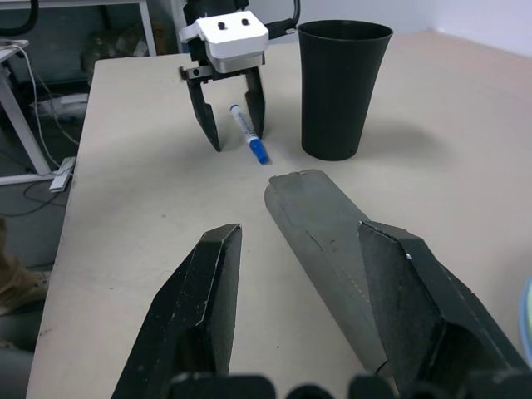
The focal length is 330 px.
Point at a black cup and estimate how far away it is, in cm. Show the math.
Pixel: (326, 129)
Edge pixels: (345, 21), (345, 158)
Apparent size = 158 - 21 = 137 px
True size ≈ 13.1 cm
Distance = focal length × true size / apparent size = 330 × 13.1 / 137 = 31.6 cm
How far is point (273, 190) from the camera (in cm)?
24.4
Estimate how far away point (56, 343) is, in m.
0.18
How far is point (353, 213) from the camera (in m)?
0.22
